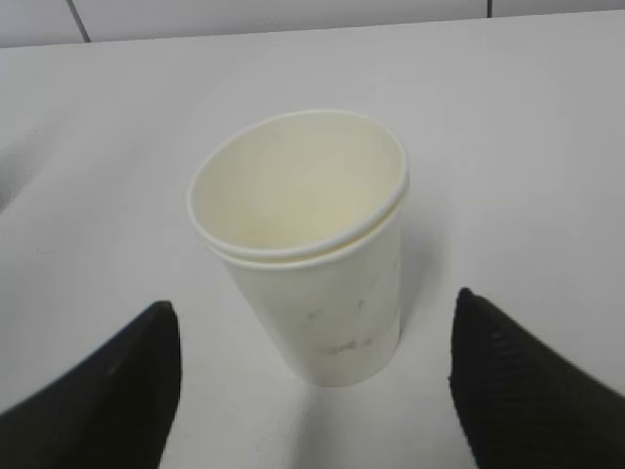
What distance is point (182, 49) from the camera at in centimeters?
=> 49.0 cm
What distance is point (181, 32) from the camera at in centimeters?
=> 52.2 cm
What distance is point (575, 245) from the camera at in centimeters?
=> 23.0 cm
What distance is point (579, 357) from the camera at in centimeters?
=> 19.2 cm
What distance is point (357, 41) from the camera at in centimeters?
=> 43.1 cm
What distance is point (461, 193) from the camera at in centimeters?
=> 27.0 cm
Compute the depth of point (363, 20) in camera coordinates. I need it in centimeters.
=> 46.3 cm
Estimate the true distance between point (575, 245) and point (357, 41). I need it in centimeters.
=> 27.2 cm
